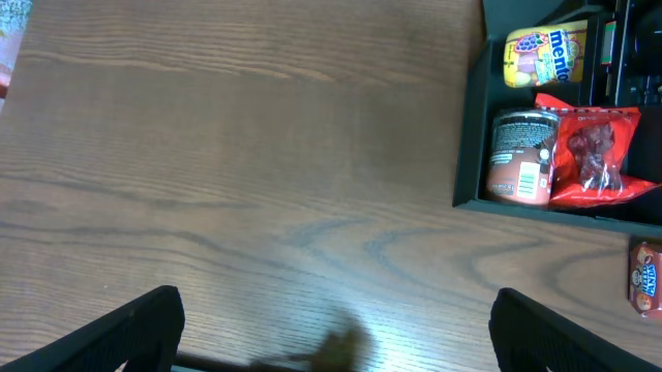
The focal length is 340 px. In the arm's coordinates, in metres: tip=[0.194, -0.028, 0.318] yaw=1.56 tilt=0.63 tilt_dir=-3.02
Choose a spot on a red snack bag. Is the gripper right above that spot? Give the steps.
Red snack bag: pixel (596, 129)
Where the gripper would land: (356, 257)
Error right in the picture ≈ 0.263 m
Error up in the picture ≈ 0.143 m
Picture right, in the arm's axes = (cos(yaw), sin(yaw)) = (cos(1.56), sin(1.56)) = (0.011, 1.000)
Picture up, in the arm's axes = (-sin(yaw), cos(yaw)) = (-1.000, 0.011)
Move = error right × picture right + error up × picture up = 0.263 × (0.011, 1.000) + 0.143 × (-1.000, 0.011) = (-0.140, 0.265) m
Goal = tip + move = (0.194, -0.028) + (-0.140, 0.265) = (0.054, 0.237) m
Length of the move = √((-0.140)² + 0.265²) = 0.300 m
Lined up (within 0.02 m)? 0.300 ≥ 0.02, so no
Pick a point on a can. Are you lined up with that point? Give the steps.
Can: pixel (524, 128)
Where the gripper would land: (356, 257)
Error right in the picture ≈ 0.179 m
Error up in the picture ≈ 0.138 m
Picture right, in the arm's axes = (cos(yaw), sin(yaw)) = (cos(1.56), sin(1.56)) = (0.011, 1.000)
Picture up, in the arm's axes = (-sin(yaw), cos(yaw)) = (-1.000, 0.011)
Move = error right × picture right + error up × picture up = 0.179 × (0.011, 1.000) + 0.138 × (-1.000, 0.011) = (-0.136, 0.181) m
Goal = tip + move = (0.194, -0.028) + (-0.136, 0.181) = (0.058, 0.153) m
Length of the move = √((-0.136)² + 0.181²) = 0.226 m
Lined up (within 0.02 m)? 0.226 ≥ 0.02, so no
